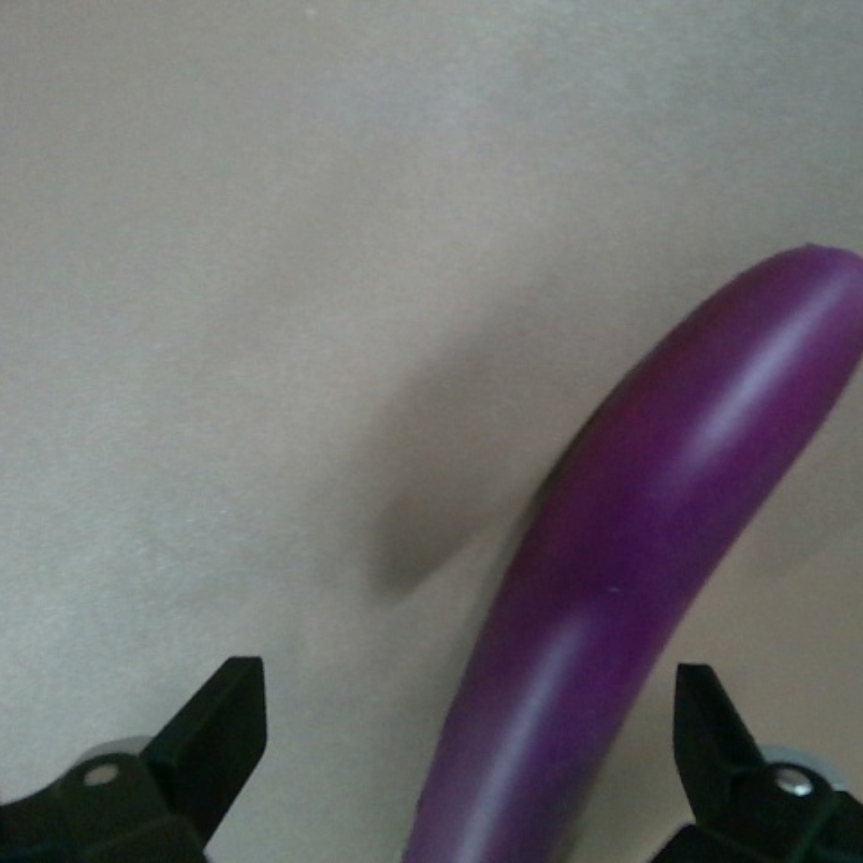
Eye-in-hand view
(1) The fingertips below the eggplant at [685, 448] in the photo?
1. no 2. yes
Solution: 2.
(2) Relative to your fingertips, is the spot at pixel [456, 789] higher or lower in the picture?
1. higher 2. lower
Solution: 2.
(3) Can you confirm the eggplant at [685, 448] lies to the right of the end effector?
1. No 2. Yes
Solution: 2.
